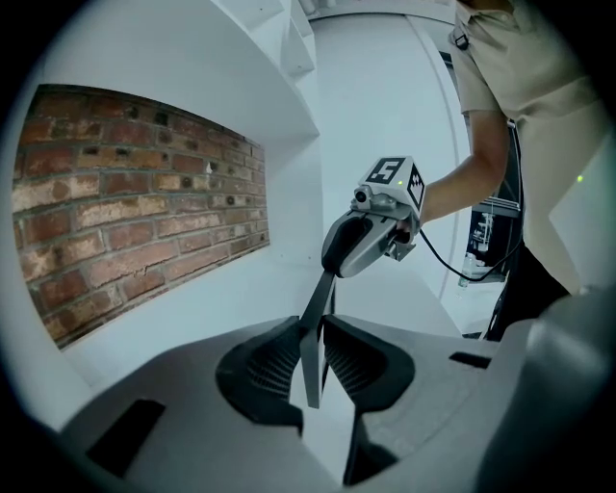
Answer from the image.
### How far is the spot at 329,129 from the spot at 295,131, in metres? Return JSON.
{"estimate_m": 0.145}

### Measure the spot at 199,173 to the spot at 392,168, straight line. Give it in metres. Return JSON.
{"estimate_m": 0.508}

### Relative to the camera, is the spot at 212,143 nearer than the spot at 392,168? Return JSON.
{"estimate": false}

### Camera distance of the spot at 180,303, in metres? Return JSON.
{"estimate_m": 0.258}

